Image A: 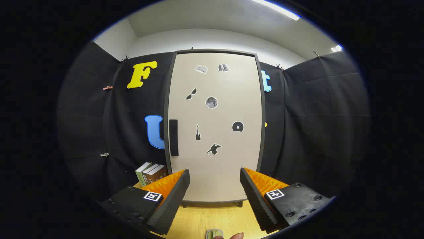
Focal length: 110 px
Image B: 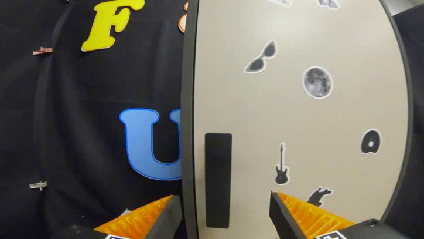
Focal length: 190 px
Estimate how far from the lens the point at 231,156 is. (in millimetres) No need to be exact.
229
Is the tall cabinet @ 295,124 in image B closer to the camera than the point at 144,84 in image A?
Yes
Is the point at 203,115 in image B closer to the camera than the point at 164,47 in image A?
Yes
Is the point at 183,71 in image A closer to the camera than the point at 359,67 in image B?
No
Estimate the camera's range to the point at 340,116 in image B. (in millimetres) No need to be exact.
217
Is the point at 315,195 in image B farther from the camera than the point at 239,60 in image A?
No
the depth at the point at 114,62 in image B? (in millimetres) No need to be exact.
741
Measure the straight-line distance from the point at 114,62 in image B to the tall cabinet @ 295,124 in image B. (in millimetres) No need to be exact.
804
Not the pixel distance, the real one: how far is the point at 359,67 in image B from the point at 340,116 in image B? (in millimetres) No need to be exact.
93
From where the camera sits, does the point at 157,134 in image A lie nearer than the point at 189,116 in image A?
No
